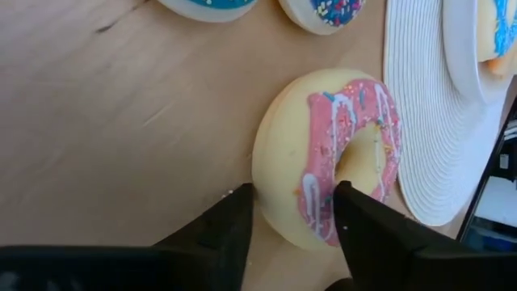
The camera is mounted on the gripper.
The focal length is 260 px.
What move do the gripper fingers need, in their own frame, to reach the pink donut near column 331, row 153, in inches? right: 0.6 in, up: 0.8 in, back: 0.3 in
